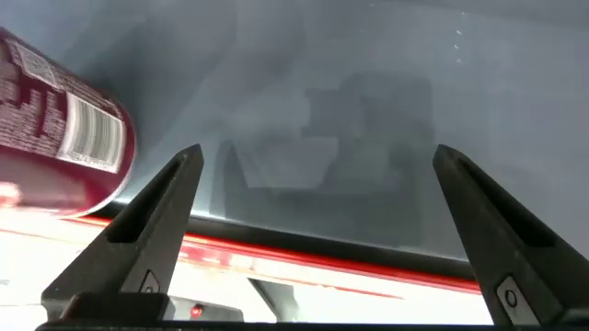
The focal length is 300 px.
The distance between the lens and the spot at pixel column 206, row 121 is 0.16 meters.
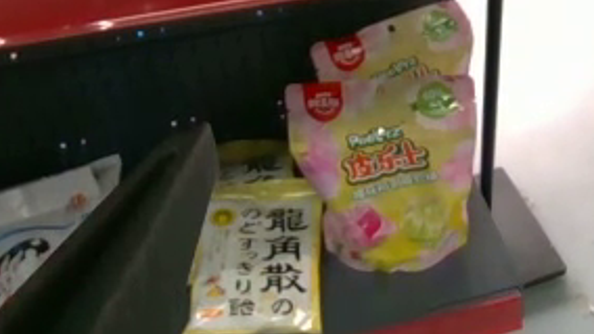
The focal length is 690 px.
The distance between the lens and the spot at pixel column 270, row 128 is 0.86 meters.
